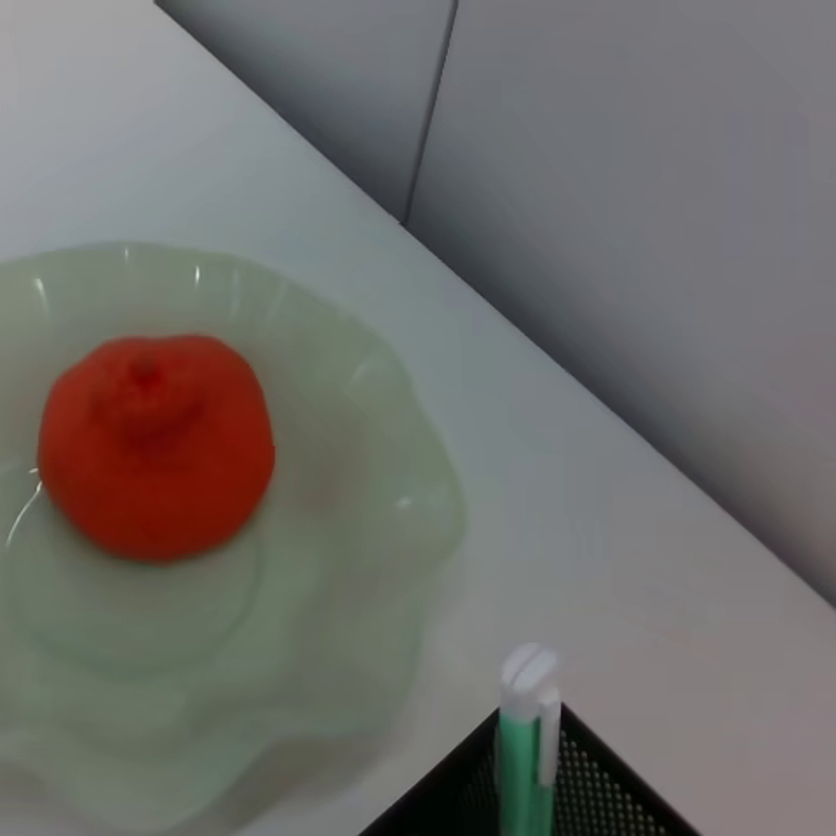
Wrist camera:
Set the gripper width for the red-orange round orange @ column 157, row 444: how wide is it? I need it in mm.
Approximately 82 millimetres

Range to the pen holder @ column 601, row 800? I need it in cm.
Approximately 25.1 centimetres

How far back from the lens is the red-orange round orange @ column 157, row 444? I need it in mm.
Approximately 347 millimetres

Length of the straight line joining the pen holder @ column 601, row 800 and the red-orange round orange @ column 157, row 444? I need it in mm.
Approximately 172 millimetres

